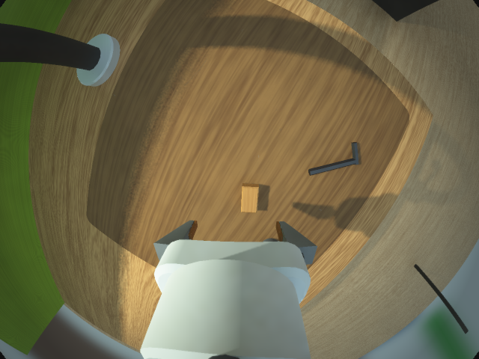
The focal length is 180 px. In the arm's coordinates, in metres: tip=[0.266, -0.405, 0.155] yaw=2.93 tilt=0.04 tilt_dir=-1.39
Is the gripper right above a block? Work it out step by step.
Block: at (249, 197)
Going straight down, the gripper lands at: (240, 187)
Offset right in the image ≈ 0.012 m
Offset up in the image ≈ -0.010 m
Image right, in the arm's axes = (cos(yaw), sin(yaw)) = (cos(2.93), sin(2.93)) = (-0.978, 0.210)
Image up, in the arm's axes = (-sin(yaw), cos(yaw)) = (-0.210, -0.978)
Move = offset right * image right + offset up * image up = 0.012 * (-0.978, 0.210) + (-0.010) * (-0.210, -0.978) = (-0.010, 0.012) m
New position = tip + move = (0.266, -0.405) + (-0.010, 0.012) = (0.256, -0.393) m
Distance to move = sqrt((-0.010)^2 + 0.012^2) = 0.016 m
Lined up (within 0.02 m)? 0.016 < 0.02, so yes
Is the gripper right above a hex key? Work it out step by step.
Hex key: at (337, 164)
Going straight down, the gripper lands at: (240, 187)
Offset right in the image ≈ 0.133 m
Offset up in the image ≈ 0.037 m
Image right, in the arm's axes = (cos(yaw), sin(yaw)) = (cos(2.93), sin(2.93)) = (-0.978, 0.210)
Image up, in the arm's axes = (-sin(yaw), cos(yaw)) = (-0.210, -0.978)
Move = offset right * image right + offset up * image up = 0.133 * (-0.978, 0.210) + 0.037 * (-0.210, -0.978) = (-0.138, -0.008) m
New position = tip + move = (0.266, -0.405) + (-0.138, -0.008) = (0.128, -0.413) m
Distance to move = sqrt((-0.138)^2 + (-0.008)^2) = 0.138 m
Lined up (within 0.02 m)? 0.138 >= 0.02, so no
